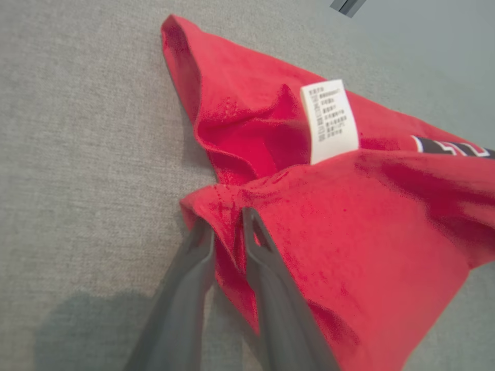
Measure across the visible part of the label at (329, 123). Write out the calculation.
Actual size: about 3.1 cm
Edges: (323, 82), (335, 155)
Size in the image = sqrt((335 - 323)^2 + (155 - 82)^2) = 74 px
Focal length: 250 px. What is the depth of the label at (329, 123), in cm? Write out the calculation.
Distance from the camera = focal length * actual size / size in the image = 250 * 3.1 / 74 = 10.5 cm
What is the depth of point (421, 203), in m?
0.161
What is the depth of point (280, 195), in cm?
12.3
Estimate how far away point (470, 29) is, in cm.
60.2
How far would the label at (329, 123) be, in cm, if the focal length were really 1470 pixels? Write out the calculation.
Distance from the camera = focal length * actual size / size in the image = 1470 * 3.1 / 74 = 61.6 cm
